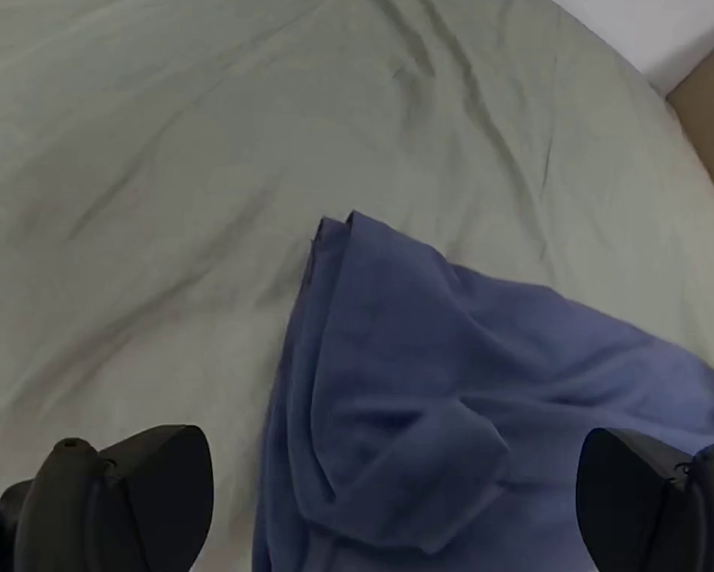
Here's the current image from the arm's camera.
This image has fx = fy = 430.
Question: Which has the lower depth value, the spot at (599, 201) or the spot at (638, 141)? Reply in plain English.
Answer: The spot at (599, 201) is nearer the lens.

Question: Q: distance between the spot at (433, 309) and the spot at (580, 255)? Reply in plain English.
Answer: About 18.6 centimetres.

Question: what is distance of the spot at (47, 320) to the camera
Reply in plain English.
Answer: 13.9 centimetres or so.

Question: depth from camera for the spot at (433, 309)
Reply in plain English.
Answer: Around 19.2 centimetres.

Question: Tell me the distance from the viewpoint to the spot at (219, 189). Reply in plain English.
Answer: Approximately 20.0 centimetres.

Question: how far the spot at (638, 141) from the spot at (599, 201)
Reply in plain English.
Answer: Approximately 30.7 centimetres.

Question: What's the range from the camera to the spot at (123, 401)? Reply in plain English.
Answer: It's 14.1 centimetres away.

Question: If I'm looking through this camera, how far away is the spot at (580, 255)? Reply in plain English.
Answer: Around 30.7 centimetres.

